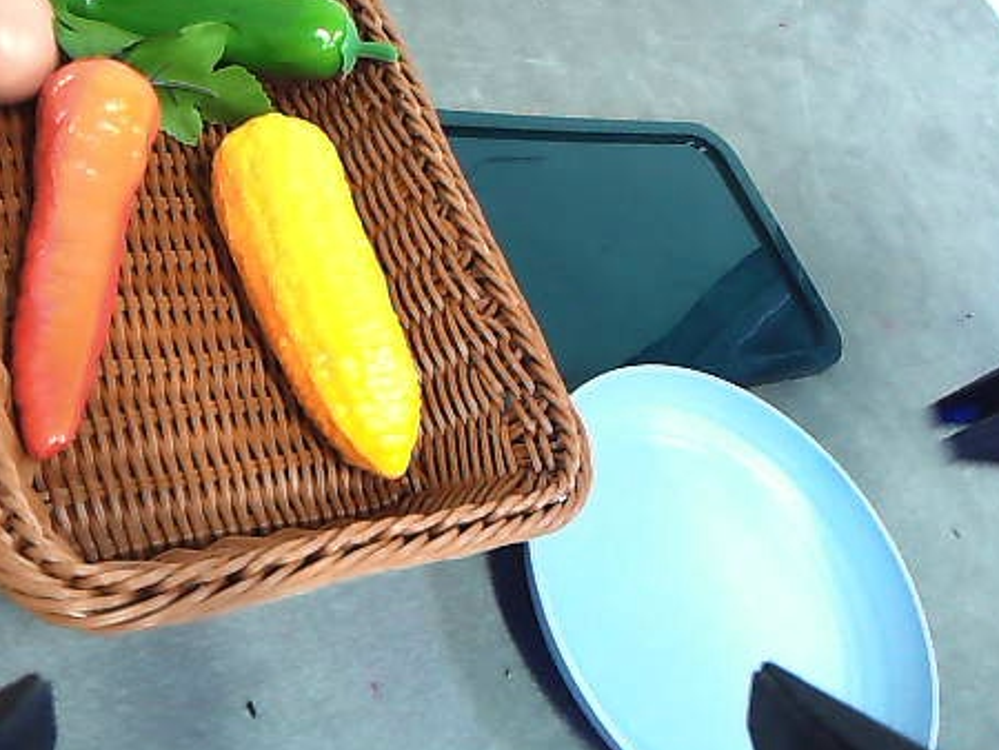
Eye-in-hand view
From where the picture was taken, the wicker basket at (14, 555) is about 234 mm away.
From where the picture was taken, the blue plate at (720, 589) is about 424 mm away.
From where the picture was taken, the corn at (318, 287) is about 333 mm away.
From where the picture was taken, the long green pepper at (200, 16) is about 376 mm away.
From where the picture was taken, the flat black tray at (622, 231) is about 511 mm away.
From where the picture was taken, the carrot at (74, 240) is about 311 mm away.
